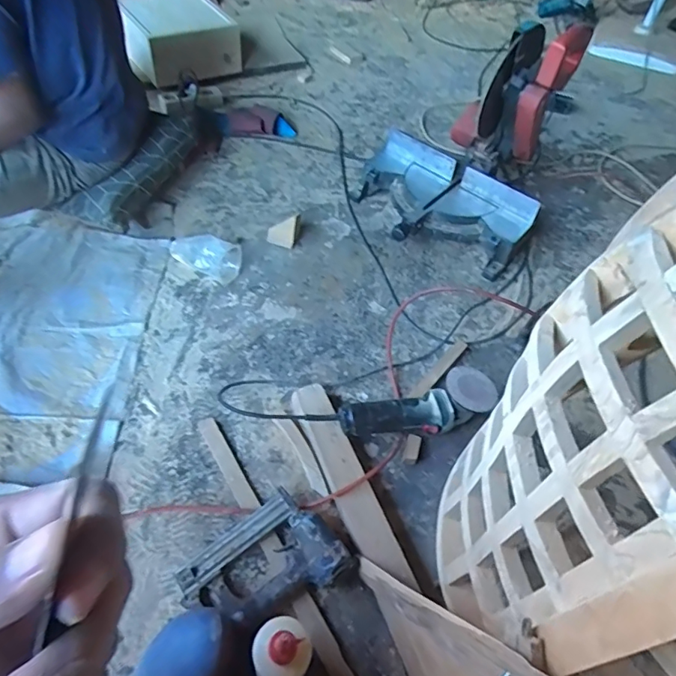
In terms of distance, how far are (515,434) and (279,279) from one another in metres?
0.716

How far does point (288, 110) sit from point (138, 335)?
36.92 inches

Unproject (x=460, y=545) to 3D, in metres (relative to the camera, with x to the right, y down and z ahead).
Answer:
(0.156, 0.264, 0.633)

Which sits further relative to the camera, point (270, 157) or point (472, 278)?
point (270, 157)

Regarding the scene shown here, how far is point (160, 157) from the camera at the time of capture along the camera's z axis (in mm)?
1140

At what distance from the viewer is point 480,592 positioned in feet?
1.895

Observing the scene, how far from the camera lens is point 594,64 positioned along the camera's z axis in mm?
1840

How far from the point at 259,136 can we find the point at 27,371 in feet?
2.886

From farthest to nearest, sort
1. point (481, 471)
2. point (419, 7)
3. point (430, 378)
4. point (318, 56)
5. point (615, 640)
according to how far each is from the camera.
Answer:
1. point (419, 7)
2. point (318, 56)
3. point (430, 378)
4. point (481, 471)
5. point (615, 640)

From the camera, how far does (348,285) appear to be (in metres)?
1.133

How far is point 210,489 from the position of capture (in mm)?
822

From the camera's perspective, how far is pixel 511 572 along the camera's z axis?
51.2cm

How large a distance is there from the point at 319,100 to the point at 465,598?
149.4cm

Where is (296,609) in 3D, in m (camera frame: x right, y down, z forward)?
(-0.059, 0.385, 0.705)

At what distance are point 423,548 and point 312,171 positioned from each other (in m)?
0.982

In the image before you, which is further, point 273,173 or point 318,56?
point 318,56

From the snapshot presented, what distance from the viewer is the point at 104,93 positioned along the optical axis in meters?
0.957

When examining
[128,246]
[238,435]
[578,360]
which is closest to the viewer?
[578,360]

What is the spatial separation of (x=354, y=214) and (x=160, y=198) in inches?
18.76

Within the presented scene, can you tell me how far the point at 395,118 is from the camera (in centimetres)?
156.3

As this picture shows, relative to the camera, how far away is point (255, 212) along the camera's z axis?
4.145 ft

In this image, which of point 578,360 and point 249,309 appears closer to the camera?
point 578,360

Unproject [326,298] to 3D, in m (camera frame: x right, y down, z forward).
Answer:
(-0.026, -0.088, 1.107)
